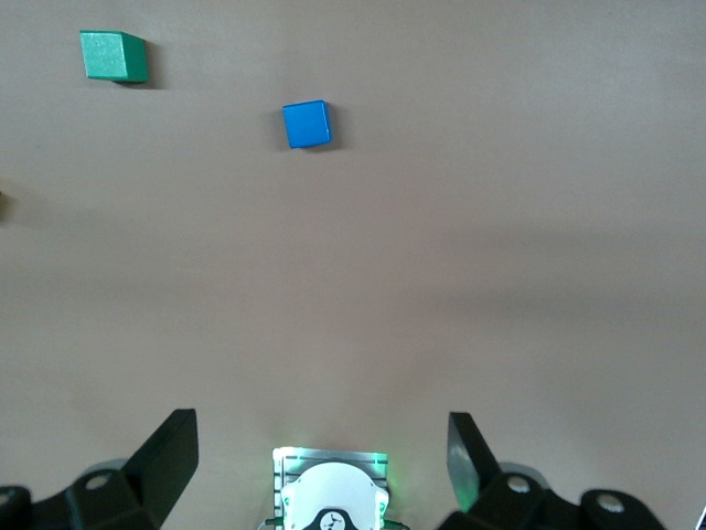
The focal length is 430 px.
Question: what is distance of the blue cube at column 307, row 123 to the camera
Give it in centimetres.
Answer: Roughly 51.2 centimetres.

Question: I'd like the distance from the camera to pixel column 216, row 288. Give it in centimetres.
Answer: Estimated at 63.1 centimetres.

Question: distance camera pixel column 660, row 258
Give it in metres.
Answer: Depth: 0.604 metres.

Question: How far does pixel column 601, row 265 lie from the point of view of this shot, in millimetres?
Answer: I'd say 609 millimetres.

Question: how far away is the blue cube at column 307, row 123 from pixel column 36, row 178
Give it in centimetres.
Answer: roughly 39.0 centimetres

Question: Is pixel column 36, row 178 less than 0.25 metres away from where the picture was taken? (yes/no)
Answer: no

